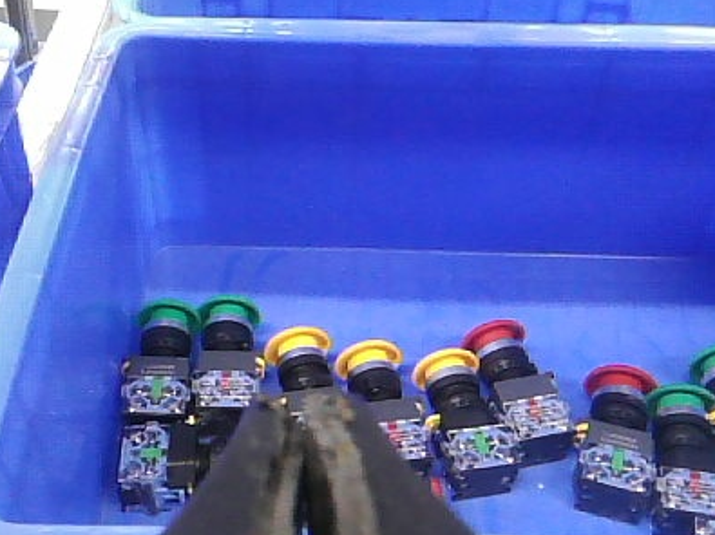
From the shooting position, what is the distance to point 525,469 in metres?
0.485

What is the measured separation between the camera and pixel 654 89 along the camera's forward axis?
1.708 ft

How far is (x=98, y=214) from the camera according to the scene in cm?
42.6

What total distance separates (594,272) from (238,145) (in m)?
0.250

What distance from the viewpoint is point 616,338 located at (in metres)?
0.556

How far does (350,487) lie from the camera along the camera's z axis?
9.1cm

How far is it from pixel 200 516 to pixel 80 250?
0.331 metres

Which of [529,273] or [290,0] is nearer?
[529,273]

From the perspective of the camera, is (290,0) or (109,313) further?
(290,0)

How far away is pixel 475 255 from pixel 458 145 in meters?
0.092

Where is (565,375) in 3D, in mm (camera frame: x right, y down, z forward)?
(122, 63, 532)

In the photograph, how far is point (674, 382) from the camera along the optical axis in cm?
49.3

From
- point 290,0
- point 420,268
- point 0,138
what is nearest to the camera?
point 0,138

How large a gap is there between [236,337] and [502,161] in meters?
0.196

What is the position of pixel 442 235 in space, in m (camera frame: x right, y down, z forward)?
(0.056, -0.021, 0.591)

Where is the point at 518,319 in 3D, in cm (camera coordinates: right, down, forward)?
(10.0, 3.2, 56.4)

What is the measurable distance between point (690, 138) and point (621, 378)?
0.156 m

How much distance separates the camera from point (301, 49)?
0.493 meters

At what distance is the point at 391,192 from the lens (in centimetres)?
56.5

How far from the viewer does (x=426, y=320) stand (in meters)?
0.557

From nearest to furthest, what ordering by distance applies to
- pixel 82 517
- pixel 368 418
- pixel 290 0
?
1. pixel 368 418
2. pixel 82 517
3. pixel 290 0

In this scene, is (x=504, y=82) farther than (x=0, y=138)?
Yes

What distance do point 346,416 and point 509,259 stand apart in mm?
505
